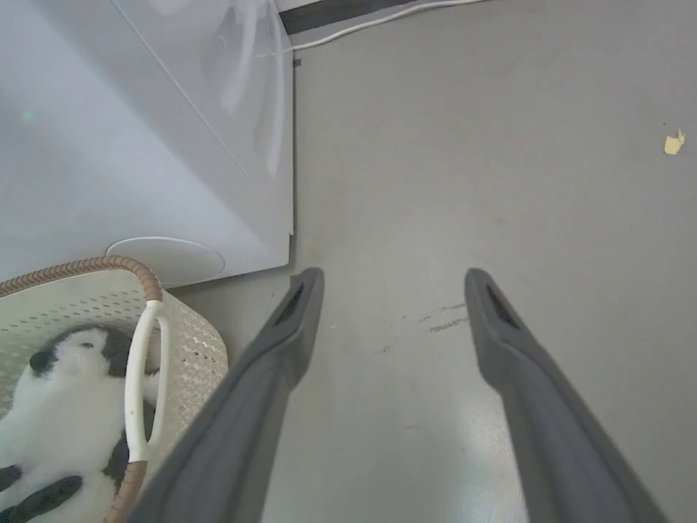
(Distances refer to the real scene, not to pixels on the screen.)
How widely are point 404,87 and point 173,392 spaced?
0.513 m

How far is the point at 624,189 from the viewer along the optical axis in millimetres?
391

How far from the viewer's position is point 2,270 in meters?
0.380

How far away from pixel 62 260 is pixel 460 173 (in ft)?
1.495

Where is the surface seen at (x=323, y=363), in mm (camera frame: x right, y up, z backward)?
(-27, -112, -397)

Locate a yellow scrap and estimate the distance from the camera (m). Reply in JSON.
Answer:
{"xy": [673, 141], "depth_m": 0.399}

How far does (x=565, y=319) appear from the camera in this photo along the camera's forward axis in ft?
1.146

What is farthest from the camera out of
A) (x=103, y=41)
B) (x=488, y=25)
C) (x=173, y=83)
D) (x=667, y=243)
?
(x=488, y=25)

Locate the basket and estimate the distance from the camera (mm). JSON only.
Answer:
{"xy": [51, 274], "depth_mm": 349}

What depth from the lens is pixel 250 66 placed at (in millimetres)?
436

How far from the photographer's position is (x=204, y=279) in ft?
1.432

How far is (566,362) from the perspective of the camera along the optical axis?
331mm

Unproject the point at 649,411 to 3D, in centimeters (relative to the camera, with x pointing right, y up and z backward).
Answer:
(27.5, -13.8, -29.4)

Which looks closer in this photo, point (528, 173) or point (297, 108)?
point (528, 173)

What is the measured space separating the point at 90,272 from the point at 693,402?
565 mm

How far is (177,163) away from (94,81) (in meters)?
0.070

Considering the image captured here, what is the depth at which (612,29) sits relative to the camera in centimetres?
49.6

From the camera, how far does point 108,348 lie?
39.3 cm

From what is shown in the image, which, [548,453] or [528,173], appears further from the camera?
[528,173]
